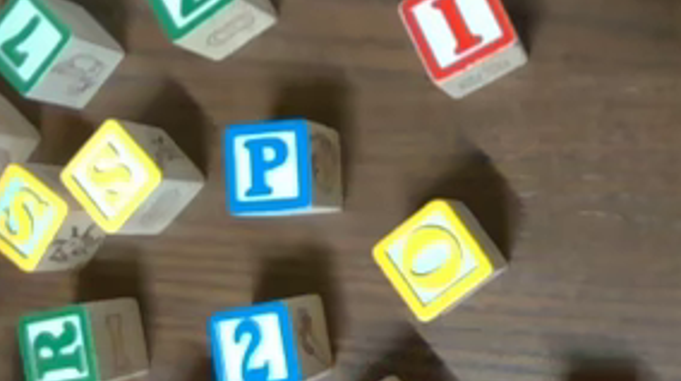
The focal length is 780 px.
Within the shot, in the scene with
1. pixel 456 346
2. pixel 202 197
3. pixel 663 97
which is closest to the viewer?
pixel 663 97

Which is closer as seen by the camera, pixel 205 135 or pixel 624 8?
pixel 624 8

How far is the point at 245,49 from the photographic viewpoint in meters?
0.31

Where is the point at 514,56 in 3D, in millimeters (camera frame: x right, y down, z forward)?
(58, -45, 256)

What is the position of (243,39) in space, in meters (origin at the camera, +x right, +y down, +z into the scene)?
(-0.034, -0.055, 0.301)

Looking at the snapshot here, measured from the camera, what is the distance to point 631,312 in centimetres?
25.1

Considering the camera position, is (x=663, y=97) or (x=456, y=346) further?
(x=456, y=346)

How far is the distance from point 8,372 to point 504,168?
21.9cm

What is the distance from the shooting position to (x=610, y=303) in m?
0.25

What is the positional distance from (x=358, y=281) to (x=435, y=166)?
1.99 inches

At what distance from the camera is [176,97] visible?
1.039 ft

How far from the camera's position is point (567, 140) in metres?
0.26

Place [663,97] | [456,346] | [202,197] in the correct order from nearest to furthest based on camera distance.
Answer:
1. [663,97]
2. [456,346]
3. [202,197]

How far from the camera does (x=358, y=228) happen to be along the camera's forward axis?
28.7cm

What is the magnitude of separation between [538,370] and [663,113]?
0.321 ft

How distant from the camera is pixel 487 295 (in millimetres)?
269

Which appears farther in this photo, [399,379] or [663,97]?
[399,379]

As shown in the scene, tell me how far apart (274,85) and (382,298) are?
9.0 cm

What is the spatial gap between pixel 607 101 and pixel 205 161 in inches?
5.99

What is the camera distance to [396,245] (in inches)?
9.84

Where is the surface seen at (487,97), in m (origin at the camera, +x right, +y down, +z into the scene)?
(0.052, -0.033, 0.273)

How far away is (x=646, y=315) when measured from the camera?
9.80 inches

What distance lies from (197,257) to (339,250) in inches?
2.26
